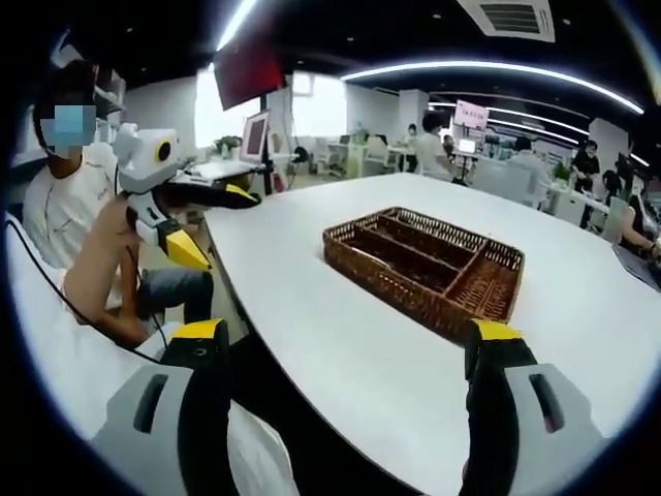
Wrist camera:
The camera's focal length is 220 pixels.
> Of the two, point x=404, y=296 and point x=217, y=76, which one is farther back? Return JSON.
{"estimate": "point x=217, y=76"}
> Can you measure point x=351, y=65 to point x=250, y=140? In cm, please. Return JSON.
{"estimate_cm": 415.6}
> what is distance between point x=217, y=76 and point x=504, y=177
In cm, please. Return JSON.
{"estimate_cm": 220.3}
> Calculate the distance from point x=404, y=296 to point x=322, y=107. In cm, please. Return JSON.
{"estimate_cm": 514.5}
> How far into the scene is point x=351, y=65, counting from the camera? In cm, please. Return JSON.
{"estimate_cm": 367.2}
